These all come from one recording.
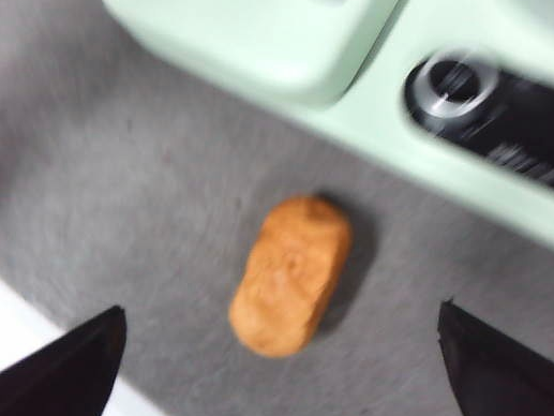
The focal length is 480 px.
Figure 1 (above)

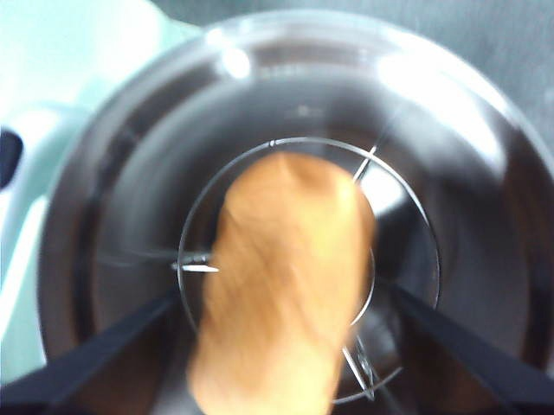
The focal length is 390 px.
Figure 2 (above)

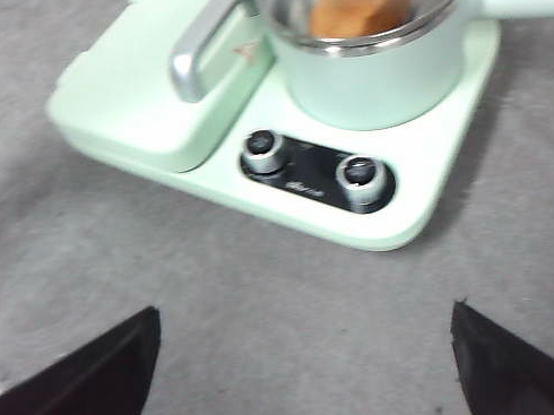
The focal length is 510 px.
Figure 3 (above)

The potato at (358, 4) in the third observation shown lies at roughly thirty-six centimetres from the camera.
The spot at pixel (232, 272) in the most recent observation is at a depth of forty-three centimetres.
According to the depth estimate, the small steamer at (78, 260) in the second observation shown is twelve centimetres from the camera.
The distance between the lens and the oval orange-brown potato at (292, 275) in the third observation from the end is twenty-six centimetres.
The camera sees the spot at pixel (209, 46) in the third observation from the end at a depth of twenty-five centimetres.
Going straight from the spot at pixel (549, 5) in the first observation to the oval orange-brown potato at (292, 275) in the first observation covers eighteen centimetres.
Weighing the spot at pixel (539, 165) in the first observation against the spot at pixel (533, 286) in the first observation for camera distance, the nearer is the spot at pixel (539, 165) in the first observation.
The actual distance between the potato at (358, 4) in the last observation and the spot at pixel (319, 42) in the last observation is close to five centimetres.
